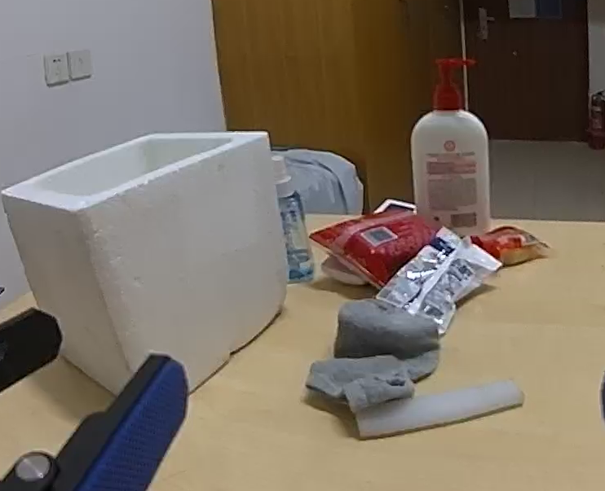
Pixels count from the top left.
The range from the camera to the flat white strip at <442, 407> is 0.293 m.
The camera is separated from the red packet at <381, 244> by 0.445 m.
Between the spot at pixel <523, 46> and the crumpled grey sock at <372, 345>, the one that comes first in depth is the crumpled grey sock at <372, 345>.
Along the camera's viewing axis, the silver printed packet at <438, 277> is 0.419 m out.
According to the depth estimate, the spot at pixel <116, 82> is 1.446 m from the camera.
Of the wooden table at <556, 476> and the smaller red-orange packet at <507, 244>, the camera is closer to the wooden table.
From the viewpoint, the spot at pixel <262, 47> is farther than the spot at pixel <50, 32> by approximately 0.615 m.
